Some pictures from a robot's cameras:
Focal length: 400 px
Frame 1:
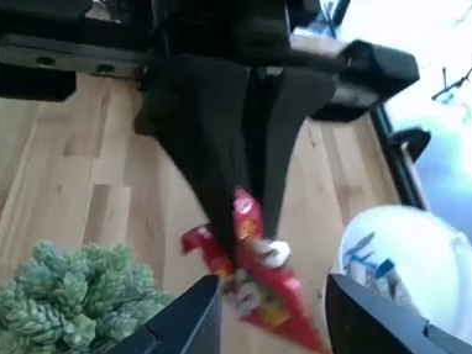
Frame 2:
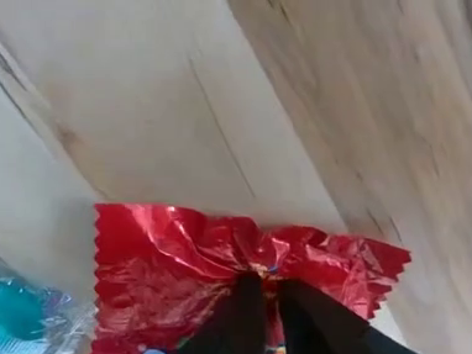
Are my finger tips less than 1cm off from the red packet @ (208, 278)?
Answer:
No.
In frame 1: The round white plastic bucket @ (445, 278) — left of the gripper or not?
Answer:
No.
